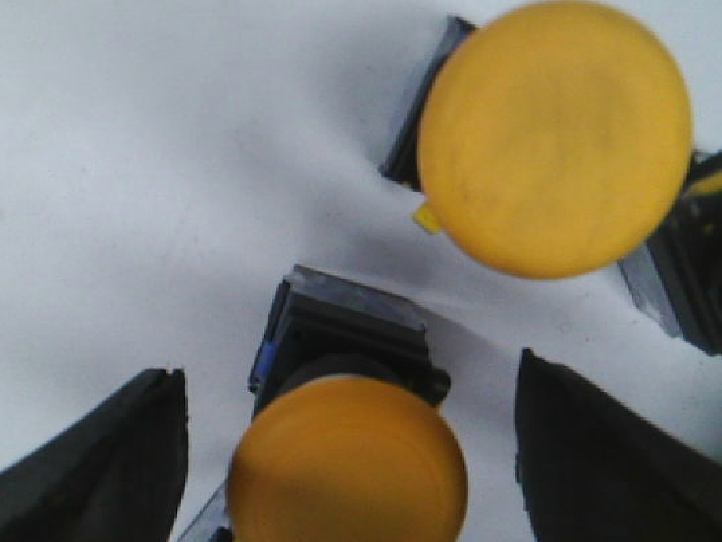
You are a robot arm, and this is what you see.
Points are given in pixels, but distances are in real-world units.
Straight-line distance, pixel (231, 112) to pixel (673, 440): 119 mm.
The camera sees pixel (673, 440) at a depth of 89 mm.
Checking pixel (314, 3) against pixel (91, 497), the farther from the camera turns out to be pixel (314, 3).
